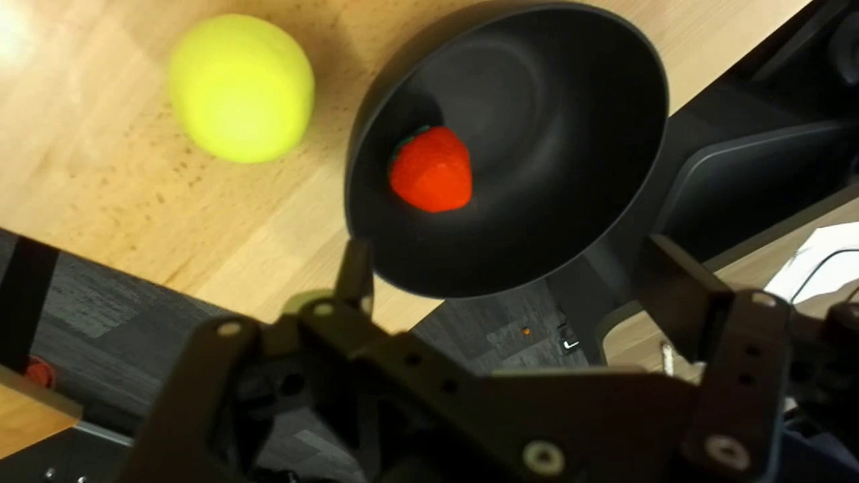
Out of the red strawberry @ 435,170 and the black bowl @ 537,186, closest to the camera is the red strawberry.
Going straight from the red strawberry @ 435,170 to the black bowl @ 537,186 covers 4 in.
